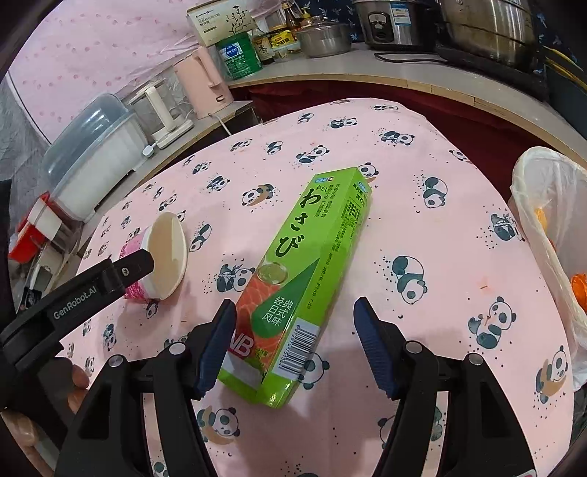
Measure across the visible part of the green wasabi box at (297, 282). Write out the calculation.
Real span ≈ 5.0 cm
Edges: (257, 267), (332, 296)
Span in the image = sqrt((332 - 257)^2 + (296 - 267)^2) = 80 px
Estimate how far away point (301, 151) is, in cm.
24.9
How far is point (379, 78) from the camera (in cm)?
29.3
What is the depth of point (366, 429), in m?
0.09
